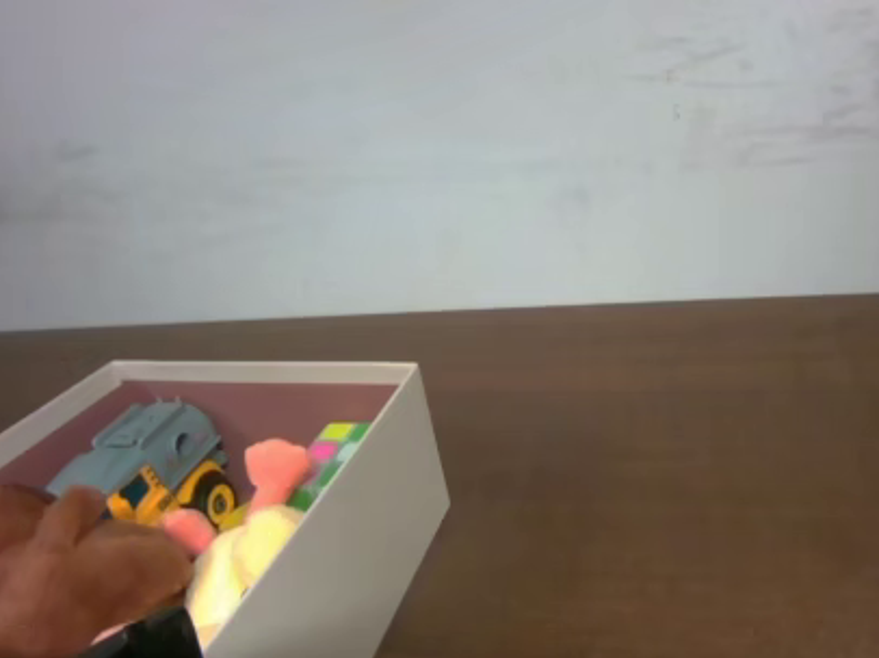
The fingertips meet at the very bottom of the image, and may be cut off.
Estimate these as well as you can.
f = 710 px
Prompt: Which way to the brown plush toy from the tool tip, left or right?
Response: left

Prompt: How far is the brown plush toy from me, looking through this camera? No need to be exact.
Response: approx. 27 cm

